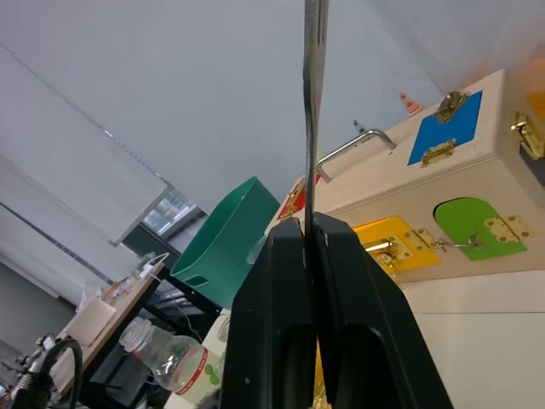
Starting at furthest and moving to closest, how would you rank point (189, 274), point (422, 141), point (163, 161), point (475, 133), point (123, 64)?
point (163, 161) → point (123, 64) → point (189, 274) → point (422, 141) → point (475, 133)

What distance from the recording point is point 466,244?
0.29m

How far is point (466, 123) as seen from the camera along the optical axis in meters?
0.28

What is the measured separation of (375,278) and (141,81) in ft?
2.99

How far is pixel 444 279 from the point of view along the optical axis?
34.8 cm

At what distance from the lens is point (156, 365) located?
39.6cm

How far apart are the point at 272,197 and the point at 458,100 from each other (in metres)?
0.44

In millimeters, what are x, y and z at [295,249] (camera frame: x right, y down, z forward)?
(5, 10, 73)

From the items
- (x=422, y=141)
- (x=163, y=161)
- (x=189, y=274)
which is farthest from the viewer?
(x=163, y=161)

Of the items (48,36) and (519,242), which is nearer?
(519,242)

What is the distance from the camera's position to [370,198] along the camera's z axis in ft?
1.05

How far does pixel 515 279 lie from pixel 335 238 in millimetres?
298

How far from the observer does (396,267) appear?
36.7 centimetres

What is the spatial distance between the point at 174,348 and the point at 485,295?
344 millimetres

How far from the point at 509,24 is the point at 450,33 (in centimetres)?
5.1

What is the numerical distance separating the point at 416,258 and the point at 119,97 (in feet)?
2.91

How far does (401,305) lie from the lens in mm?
64

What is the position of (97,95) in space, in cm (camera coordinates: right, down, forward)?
(-50.8, -30.7, 95.4)

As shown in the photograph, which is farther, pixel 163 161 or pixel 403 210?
pixel 163 161

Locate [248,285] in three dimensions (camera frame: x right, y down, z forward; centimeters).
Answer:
(-0.5, 1.7, 6.9)

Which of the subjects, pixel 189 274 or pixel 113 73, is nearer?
pixel 189 274

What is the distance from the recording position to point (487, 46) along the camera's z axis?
0.30 meters

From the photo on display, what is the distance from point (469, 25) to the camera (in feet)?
1.00
